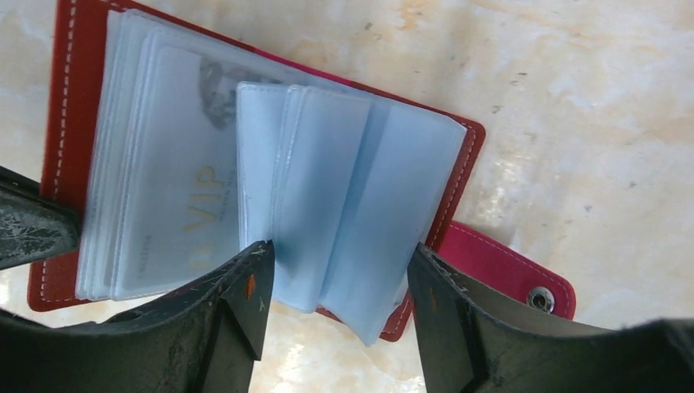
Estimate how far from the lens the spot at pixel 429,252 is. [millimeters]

I'd say 126 mm.

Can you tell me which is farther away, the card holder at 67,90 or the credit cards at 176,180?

The credit cards is further.

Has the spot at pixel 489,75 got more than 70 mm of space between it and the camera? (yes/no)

yes

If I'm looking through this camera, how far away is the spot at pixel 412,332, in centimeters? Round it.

The depth is 17 cm.

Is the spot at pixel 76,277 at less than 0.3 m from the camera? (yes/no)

yes

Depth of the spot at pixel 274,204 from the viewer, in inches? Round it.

The depth is 5 in.

